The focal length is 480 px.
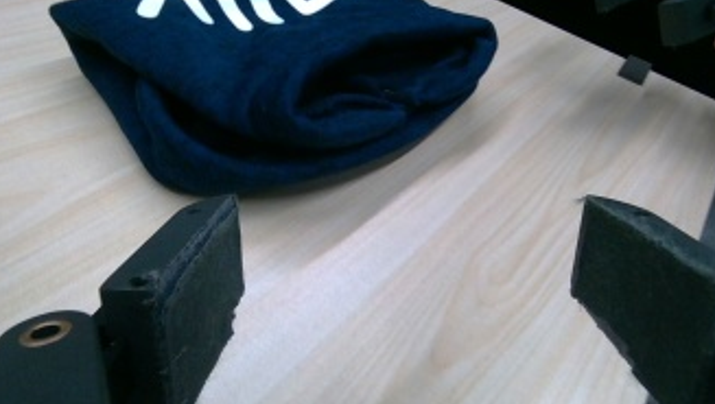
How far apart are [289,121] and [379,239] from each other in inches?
2.71

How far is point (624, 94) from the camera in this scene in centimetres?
35.4

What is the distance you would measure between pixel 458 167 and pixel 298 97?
108mm

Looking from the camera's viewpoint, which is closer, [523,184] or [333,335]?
[333,335]

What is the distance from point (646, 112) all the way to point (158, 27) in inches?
12.87

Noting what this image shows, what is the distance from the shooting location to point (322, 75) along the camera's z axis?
0.207 m

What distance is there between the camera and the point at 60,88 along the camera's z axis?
254mm

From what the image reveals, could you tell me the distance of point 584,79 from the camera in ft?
1.186

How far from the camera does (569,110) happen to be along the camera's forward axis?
0.326 metres

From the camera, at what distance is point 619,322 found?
0.083 meters

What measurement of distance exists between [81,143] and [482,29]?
0.219 metres

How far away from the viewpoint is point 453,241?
0.223m

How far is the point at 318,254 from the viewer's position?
0.674 feet

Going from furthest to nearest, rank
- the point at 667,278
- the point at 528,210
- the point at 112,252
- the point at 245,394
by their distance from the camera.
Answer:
the point at 528,210
the point at 112,252
the point at 245,394
the point at 667,278

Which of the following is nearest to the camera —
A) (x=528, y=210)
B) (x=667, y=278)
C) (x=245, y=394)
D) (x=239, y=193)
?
(x=667, y=278)

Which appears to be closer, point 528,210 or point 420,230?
point 420,230

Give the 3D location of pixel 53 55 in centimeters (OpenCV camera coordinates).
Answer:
(-17.4, -8.4, 27.3)

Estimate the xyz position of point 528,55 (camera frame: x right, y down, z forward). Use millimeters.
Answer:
(136, -117, 373)

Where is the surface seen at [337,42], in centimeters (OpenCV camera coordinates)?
(-0.9, -7.3, 21.6)

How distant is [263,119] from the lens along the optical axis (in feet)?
0.623

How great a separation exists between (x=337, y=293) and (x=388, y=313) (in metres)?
0.022

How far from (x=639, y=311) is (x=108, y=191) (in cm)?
20.7
